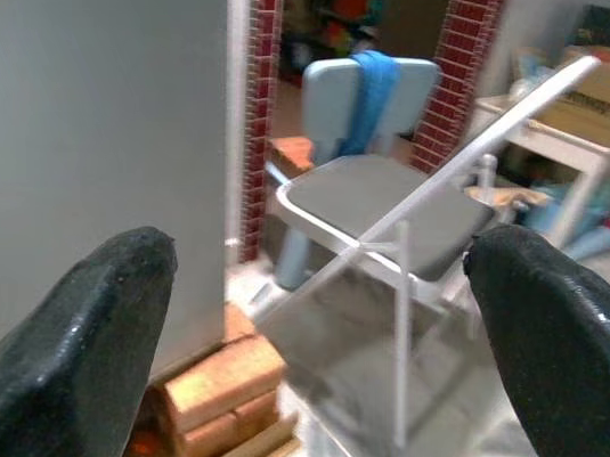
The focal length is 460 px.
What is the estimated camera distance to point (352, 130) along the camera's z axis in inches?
42.64

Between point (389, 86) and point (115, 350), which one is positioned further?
point (389, 86)

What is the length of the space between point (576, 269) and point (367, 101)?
100.5cm

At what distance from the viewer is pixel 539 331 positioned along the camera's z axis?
77 millimetres

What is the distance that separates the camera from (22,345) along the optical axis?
0.060 meters

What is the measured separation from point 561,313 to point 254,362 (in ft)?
2.654

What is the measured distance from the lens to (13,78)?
0.417 m

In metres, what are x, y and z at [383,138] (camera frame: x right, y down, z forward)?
(0.196, -0.227, 1.163)

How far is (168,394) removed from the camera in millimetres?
777

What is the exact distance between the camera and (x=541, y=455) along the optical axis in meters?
0.079

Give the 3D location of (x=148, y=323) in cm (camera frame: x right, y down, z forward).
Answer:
(-2.9, 1.8, 8.5)

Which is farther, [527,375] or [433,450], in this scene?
[433,450]

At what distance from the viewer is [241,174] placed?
3.922 ft

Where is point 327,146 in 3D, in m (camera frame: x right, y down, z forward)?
(0.052, -0.196, 1.100)

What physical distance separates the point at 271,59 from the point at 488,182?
1.865 feet

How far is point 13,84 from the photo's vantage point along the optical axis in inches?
16.55

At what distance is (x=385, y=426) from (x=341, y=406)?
0.326 feet

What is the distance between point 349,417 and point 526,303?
0.977 m

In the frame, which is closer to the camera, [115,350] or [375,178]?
[115,350]

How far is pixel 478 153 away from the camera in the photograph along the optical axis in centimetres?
67.4

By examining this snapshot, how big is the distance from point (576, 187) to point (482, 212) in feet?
2.368
